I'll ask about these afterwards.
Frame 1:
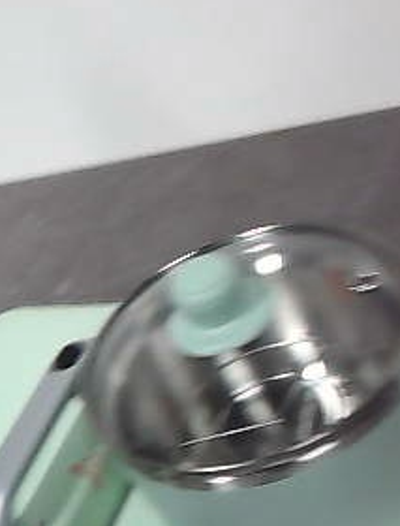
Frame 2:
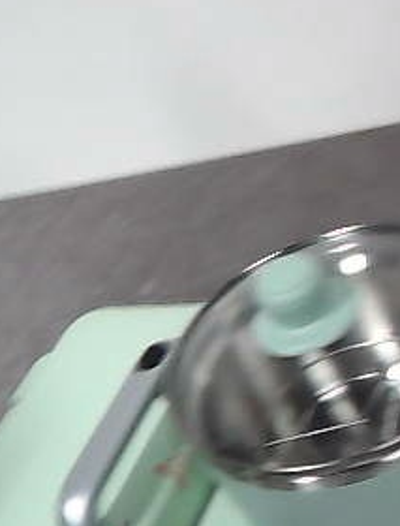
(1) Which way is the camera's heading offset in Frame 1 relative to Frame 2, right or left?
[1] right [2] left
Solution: 1
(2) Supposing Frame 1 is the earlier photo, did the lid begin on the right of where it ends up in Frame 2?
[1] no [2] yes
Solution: 1
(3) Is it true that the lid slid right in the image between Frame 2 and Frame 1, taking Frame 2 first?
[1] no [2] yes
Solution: 1
